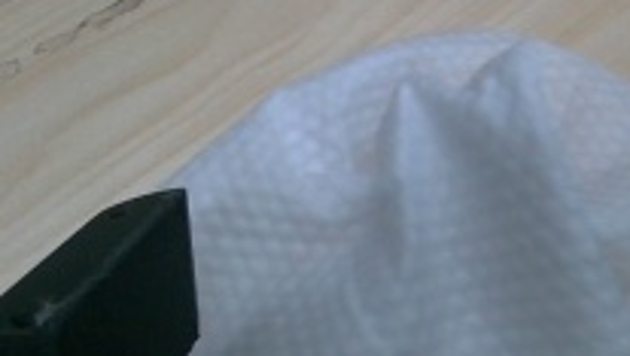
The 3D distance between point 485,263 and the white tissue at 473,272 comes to 2 millimetres.
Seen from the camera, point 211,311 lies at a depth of 115 millimetres.
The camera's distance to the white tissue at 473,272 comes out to 99 millimetres.
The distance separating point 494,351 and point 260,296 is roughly 40 millimetres.
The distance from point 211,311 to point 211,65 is 60 millimetres.
